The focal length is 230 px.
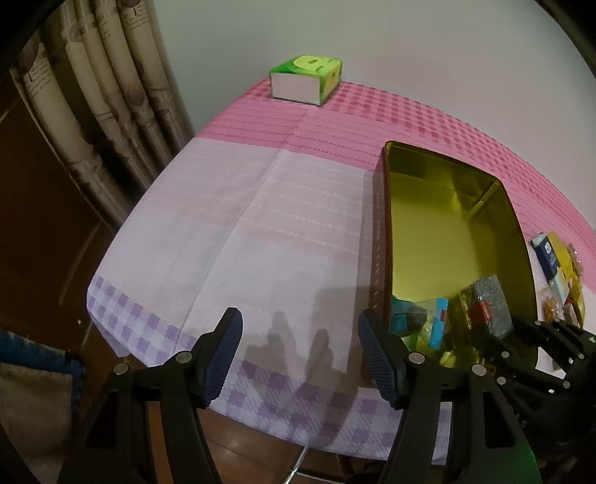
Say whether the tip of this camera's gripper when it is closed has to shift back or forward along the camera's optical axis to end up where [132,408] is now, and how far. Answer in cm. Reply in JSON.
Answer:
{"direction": "back", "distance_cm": 8.8}

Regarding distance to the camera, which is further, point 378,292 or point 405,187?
point 405,187

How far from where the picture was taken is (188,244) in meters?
0.211

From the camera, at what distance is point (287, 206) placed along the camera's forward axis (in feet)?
0.759

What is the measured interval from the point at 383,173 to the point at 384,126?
180 millimetres

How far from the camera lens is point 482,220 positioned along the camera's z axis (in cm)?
22.6

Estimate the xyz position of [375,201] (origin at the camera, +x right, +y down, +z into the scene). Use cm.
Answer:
(7.8, -5.2, 22.2)

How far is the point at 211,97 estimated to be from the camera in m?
0.544

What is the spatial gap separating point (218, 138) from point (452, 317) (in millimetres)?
366

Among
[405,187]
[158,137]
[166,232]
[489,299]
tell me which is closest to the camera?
[489,299]

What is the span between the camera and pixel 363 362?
16.2cm

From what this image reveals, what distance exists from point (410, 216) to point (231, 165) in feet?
0.721

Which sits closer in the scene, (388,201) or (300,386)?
(300,386)

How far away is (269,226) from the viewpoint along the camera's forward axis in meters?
0.220

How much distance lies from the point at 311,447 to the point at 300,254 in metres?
0.169

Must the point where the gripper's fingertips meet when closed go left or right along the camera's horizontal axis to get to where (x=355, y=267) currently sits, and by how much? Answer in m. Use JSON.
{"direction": "right", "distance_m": 0.050}

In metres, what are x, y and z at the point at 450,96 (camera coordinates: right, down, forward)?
(0.321, -0.332, 0.321)

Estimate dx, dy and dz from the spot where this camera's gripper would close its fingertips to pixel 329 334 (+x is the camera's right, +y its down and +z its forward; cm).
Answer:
(2.4, 3.1, 4.4)

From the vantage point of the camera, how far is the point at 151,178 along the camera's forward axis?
61.8 centimetres

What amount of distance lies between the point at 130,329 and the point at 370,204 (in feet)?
0.912

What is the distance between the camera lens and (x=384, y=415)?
140mm

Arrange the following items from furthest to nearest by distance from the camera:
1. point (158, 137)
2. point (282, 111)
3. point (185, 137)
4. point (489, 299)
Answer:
point (185, 137) > point (158, 137) > point (282, 111) > point (489, 299)

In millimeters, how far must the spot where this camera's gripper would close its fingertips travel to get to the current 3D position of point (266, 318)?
59

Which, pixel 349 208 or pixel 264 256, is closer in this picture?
pixel 264 256

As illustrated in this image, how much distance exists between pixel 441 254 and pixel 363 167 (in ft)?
0.452

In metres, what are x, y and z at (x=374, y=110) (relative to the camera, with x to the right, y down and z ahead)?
(0.133, -0.249, 0.331)

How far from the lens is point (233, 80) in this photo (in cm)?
47.4
